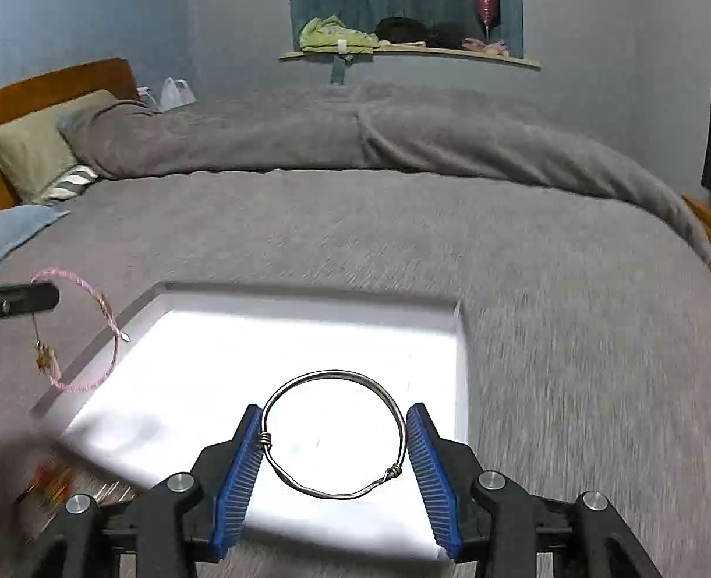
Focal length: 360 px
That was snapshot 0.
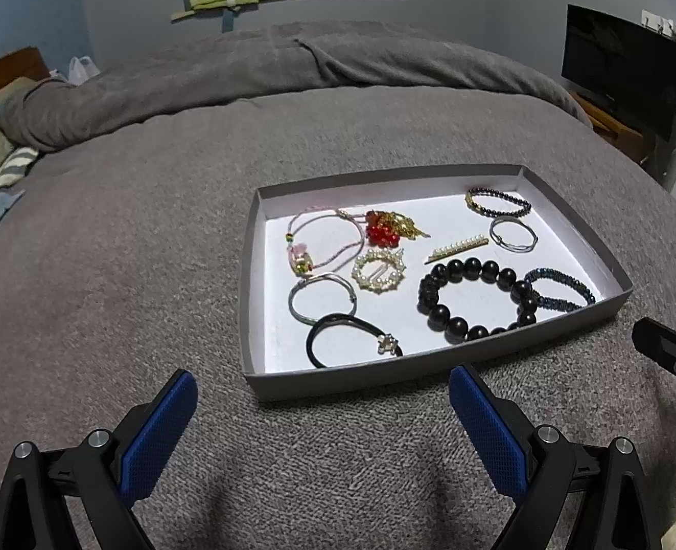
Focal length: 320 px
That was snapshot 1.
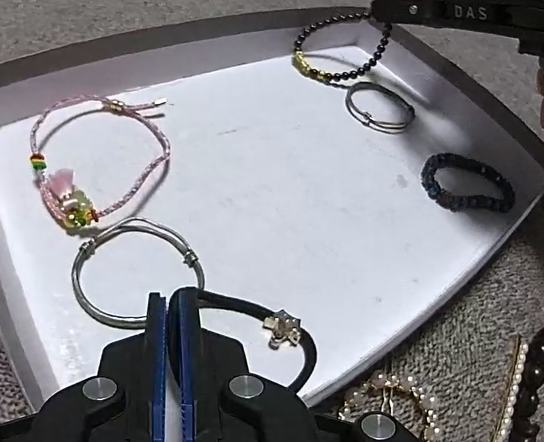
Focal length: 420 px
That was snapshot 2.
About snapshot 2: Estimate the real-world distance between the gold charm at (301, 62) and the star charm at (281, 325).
7.4in.

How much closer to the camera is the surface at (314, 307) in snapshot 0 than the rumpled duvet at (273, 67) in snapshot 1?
12.3in.

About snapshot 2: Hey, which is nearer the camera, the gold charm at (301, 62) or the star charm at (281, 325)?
The star charm.

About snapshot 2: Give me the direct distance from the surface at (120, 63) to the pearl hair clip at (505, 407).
9.9in.

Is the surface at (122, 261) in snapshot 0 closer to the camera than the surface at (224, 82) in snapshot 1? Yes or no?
Yes.

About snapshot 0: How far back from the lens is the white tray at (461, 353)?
9.3in.

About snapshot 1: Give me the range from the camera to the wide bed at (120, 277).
10.2in.

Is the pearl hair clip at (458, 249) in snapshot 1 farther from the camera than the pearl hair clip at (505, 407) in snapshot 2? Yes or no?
Yes.

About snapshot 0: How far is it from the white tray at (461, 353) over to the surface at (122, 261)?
19.2in.

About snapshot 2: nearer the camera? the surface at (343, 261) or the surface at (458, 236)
The surface at (343, 261).

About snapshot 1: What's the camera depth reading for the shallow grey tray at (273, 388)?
6.1in.

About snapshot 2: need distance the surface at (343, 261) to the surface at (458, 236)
2.8in.

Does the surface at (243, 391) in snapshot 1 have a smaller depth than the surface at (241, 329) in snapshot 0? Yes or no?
Yes.

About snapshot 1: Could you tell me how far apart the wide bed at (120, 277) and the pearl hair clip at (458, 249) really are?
12.5in.

